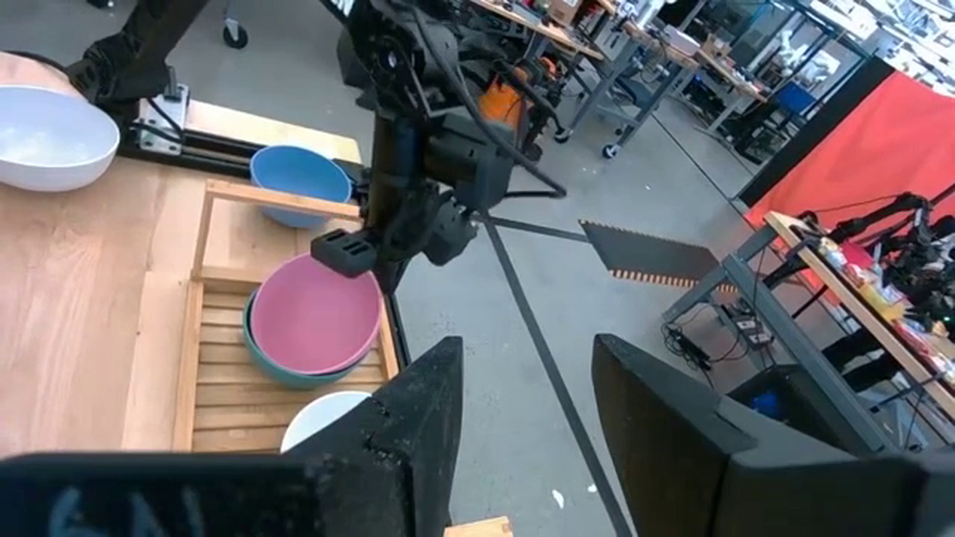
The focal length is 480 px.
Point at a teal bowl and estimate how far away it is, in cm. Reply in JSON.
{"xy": [300, 381], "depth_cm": 52.0}
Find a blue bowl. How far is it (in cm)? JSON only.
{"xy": [293, 170], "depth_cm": 77.6}
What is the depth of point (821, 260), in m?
2.132
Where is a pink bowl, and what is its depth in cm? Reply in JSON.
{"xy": [317, 308], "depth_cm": 59.4}
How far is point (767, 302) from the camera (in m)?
2.331
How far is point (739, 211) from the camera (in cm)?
485.7
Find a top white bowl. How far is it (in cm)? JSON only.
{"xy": [57, 132], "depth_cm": 61.8}
